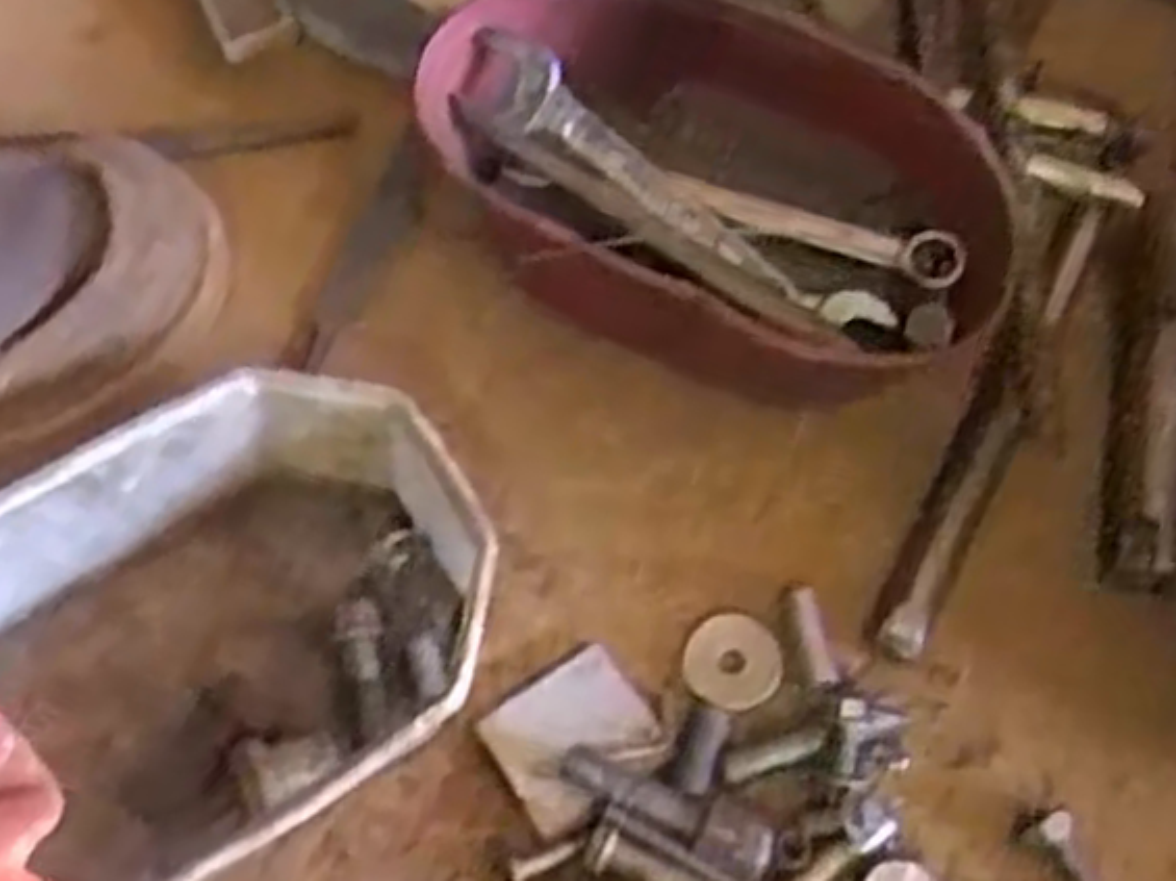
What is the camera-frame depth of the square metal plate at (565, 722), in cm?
45.1
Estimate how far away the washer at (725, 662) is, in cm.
46.5
